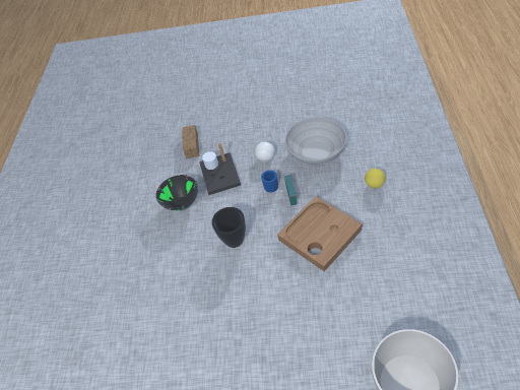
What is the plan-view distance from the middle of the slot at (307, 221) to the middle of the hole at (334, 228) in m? 0.052
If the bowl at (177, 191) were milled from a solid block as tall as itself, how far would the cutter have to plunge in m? 0.040
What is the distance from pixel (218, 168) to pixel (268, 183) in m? 0.136
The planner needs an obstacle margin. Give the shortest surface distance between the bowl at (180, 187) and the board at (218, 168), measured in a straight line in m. 0.026
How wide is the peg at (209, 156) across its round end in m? 0.030
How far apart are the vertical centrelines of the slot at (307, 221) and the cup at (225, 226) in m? 0.146
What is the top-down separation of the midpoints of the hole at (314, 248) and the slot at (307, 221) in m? 0.062
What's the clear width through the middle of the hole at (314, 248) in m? 0.027
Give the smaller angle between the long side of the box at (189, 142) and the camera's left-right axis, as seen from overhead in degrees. 82
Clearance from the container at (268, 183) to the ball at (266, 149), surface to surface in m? 0.046
